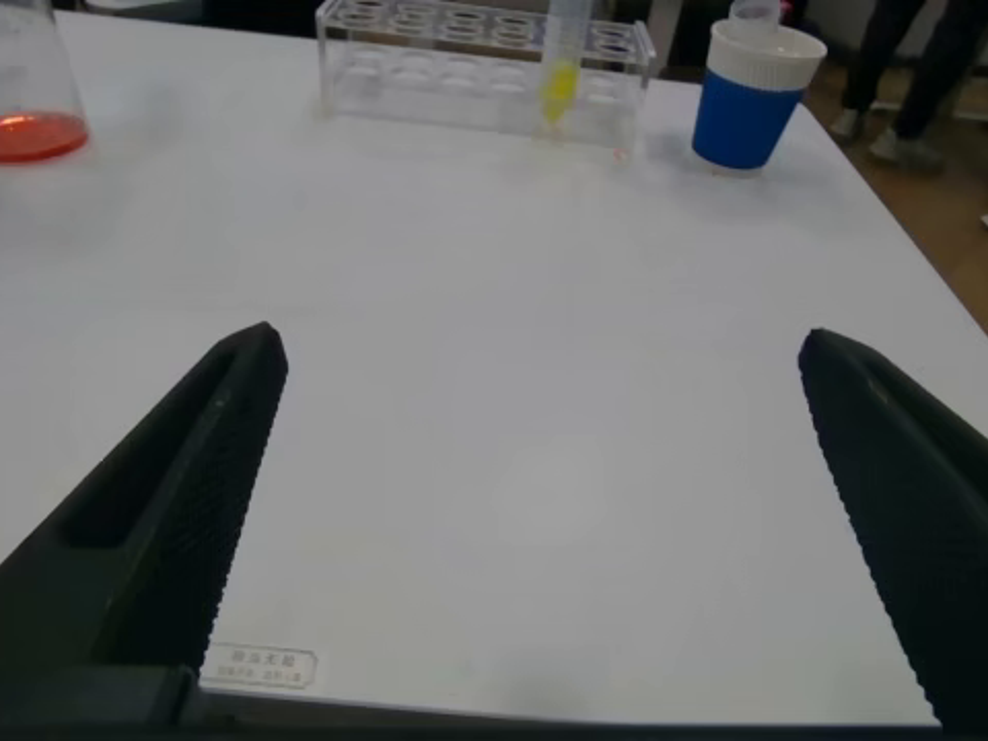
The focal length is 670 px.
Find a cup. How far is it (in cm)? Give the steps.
Location: (760, 71)
Endpoints: (703, 89), (794, 104)
Apparent size = sqrt((794 - 703)^2 + (104 - 89)^2) = 92 px
Actual size: about 6.2 cm
Distance = focal length * actual size / apparent size = 670 * 6.2 / 92 = 45.2 cm
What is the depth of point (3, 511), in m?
0.24
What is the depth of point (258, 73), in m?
0.56
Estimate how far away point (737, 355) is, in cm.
34.5
